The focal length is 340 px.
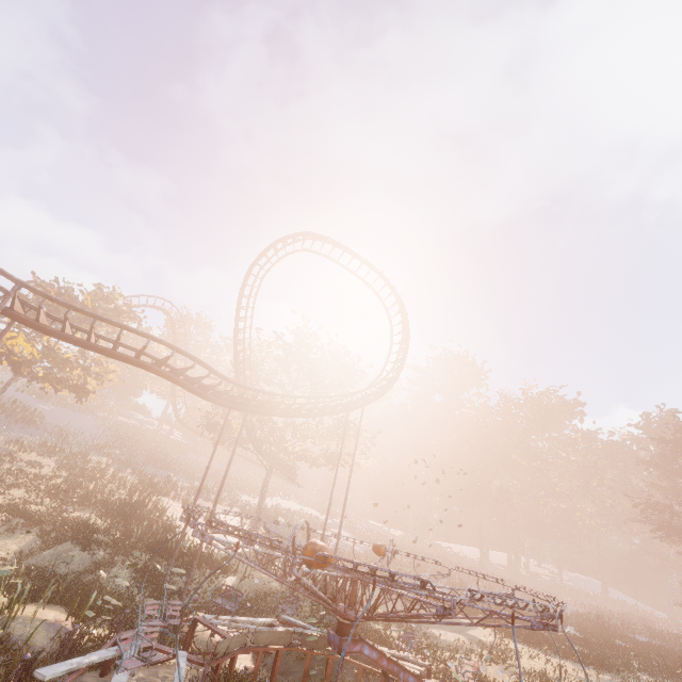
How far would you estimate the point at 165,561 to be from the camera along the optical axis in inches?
690

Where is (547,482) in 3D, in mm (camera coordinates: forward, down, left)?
(61531, 25478, -37207)

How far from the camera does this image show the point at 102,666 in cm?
881

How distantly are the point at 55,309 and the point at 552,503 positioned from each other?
7941cm

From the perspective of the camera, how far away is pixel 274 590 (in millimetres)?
18094

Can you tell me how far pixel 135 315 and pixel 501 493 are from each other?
56700mm

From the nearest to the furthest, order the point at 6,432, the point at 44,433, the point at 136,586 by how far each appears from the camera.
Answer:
the point at 136,586 → the point at 6,432 → the point at 44,433

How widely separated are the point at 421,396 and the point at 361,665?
7097 cm

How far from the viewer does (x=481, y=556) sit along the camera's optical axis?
184ft

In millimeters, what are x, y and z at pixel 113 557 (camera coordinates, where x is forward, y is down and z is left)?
(16438, 10453, 10967)

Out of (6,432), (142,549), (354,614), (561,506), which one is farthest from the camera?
(561,506)

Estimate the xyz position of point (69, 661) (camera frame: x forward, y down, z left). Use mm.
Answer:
(7297, 6852, 5803)

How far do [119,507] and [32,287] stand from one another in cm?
1939

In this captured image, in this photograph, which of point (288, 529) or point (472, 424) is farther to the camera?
point (472, 424)

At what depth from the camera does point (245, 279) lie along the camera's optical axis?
2552 centimetres

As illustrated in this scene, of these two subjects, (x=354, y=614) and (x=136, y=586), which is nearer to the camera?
(x=354, y=614)

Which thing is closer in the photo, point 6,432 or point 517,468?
point 6,432

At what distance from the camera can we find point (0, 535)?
16438mm

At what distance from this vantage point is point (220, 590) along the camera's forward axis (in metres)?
16.9

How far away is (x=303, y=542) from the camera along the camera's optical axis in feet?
114

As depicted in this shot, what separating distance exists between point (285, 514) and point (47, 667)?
40.0 metres

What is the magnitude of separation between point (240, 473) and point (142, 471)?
101ft

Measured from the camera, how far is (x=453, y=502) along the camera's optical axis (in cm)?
5875
